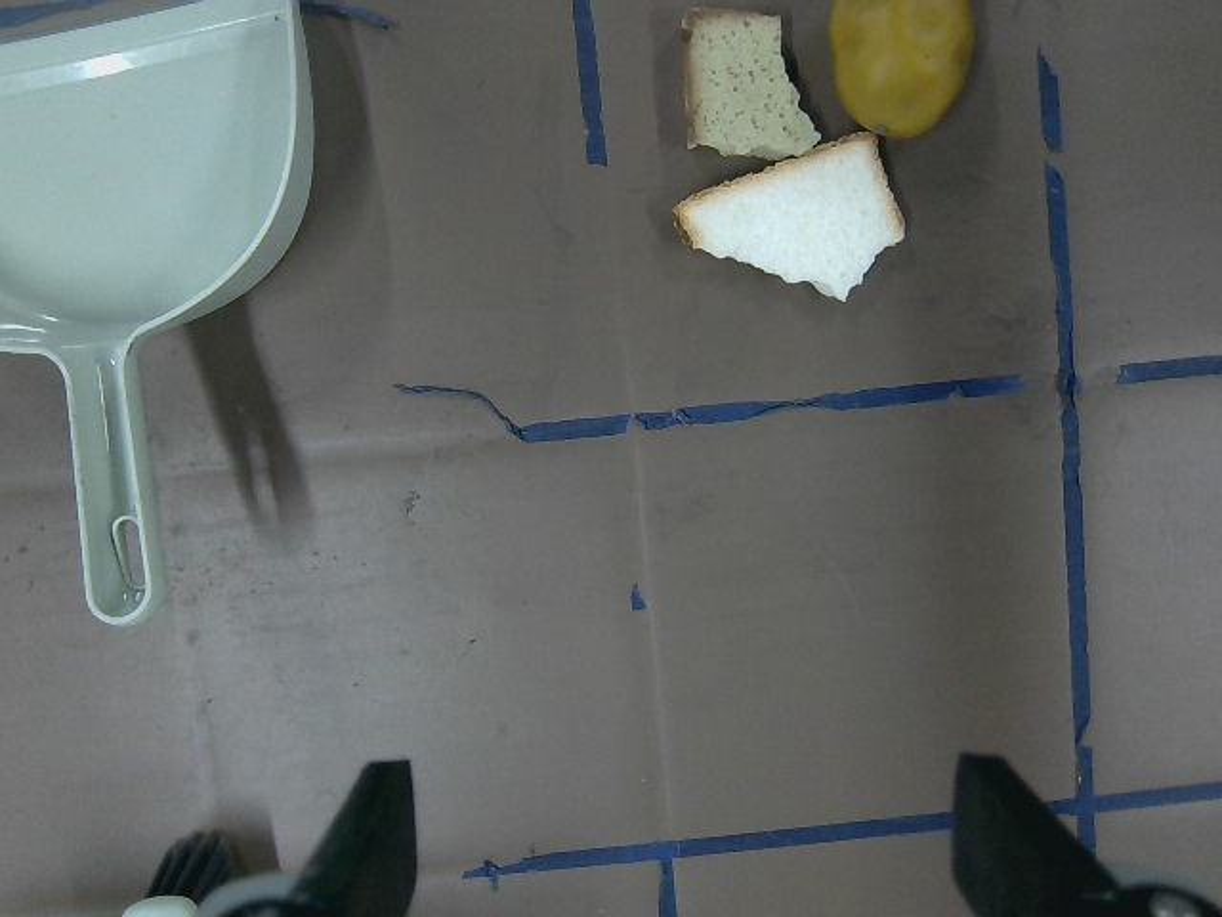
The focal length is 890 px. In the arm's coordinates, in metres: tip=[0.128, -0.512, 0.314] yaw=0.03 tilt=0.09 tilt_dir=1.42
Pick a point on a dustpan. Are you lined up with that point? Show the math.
Dustpan: pixel (159, 128)
Where the gripper would land: (630, 550)
Error right in the picture ≈ -0.236 m
Error up in the picture ≈ 0.223 m
Picture right, in the arm's axes = (cos(yaw), sin(yaw)) = (cos(0.03), sin(0.03)) = (1.000, 0.030)
Picture up, in the arm's axes = (-sin(yaw), cos(yaw)) = (-0.030, 1.000)
Move = error right · picture right + error up · picture up = -0.236 · (1.000, 0.030) + 0.223 · (-0.030, 1.000) = (-0.243, 0.216) m
New position = tip + move = (0.128, -0.512) + (-0.243, 0.216) = (-0.115, -0.296) m
Length of the move = √((-0.243)² + 0.216²) = 0.325 m
Lined up (within 0.02 m)? 0.325 ≥ 0.02, so no
